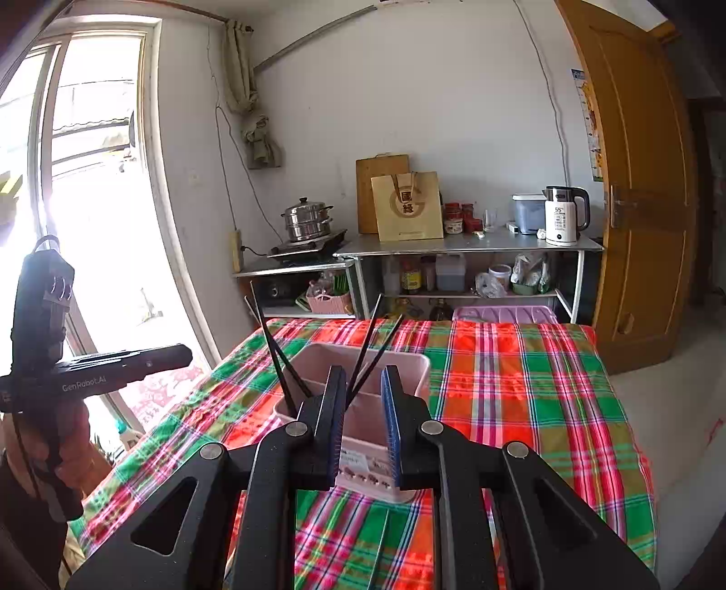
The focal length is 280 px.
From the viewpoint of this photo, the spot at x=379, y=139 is 5 feet away.
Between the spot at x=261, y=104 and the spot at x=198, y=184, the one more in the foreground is the spot at x=198, y=184.
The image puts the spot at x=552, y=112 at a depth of 3 feet.
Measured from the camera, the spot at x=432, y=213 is 4 feet away.
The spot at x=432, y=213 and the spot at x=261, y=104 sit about 5 feet from each other.
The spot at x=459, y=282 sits 5 feet from the camera.
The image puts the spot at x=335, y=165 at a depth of 5 feet.
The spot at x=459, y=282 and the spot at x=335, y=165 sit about 3 feet from each other.
